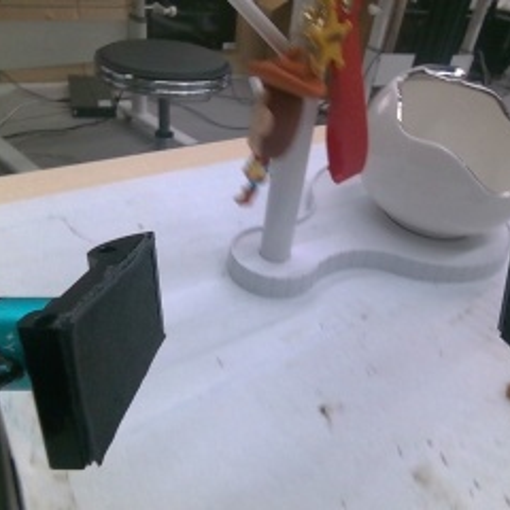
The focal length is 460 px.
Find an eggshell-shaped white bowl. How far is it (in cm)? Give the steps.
Location: (455, 160)
Endpoints: (380, 92), (507, 219)
Apparent size = sqrt((507 - 380)**2 + (219 - 92)**2) = 180 px
Physical size ~ 12.1 cm
Depth = focal length * physical size / apparent size = 460 * 12.1 / 180 = 30.9 cm
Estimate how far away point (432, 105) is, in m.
0.348
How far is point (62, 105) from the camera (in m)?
2.027
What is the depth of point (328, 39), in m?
0.201
